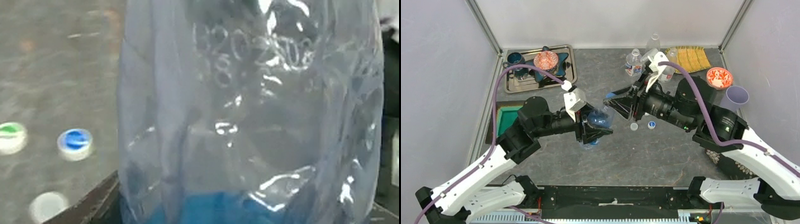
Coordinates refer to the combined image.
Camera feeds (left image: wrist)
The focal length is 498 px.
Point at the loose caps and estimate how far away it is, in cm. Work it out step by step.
Position in the image: (75, 142)
Edges: (57, 144), (91, 144)
Span in the image = 91 − 57 = 34 px
True span ≈ 3.4 cm
Distance from the camera = focal length × true span / span in the image = 498 × 3.4 / 34 = 49.8 cm
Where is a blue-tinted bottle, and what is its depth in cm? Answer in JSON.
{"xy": [245, 123], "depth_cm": 7.3}
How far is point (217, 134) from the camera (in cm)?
7.3
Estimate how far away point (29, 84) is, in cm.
55.6
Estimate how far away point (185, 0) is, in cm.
7.1
